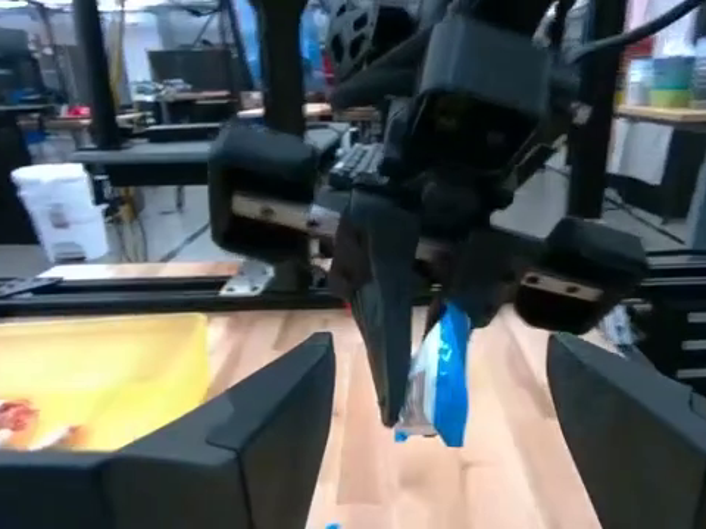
[INFO] less depth (the point at (218, 181) vs the point at (599, 191)): the point at (218, 181)
[INFO] less depth (the point at (109, 162) vs the point at (74, 124)): the point at (109, 162)
[INFO] less depth (the point at (358, 24) vs the point at (66, 422)): the point at (358, 24)
[INFO] the point at (637, 271) distance from viewpoint: 18.7 centimeters
